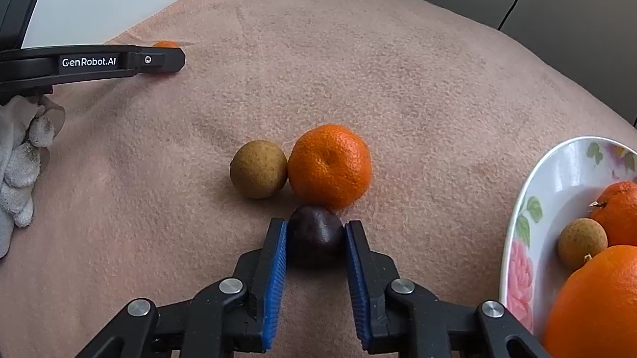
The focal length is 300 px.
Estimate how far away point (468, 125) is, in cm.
16.1
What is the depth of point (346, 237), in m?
0.111
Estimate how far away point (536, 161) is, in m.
0.140
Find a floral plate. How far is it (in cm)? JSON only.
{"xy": [529, 264], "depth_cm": 8.8}
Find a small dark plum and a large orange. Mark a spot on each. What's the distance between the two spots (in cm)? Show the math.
Small dark plum: at (314, 235), depth: about 11.1 cm
Large orange: at (330, 171), depth: about 11.9 cm
Gap across the image: about 2.5 cm
Depth gap = 11.9 - 11.1 = 0.8 cm
Straight-line distance = sqrt(gap across the image^2 + depth gap^2) = sqrt(2.5^2 + 0.8^2) = 2.6 cm
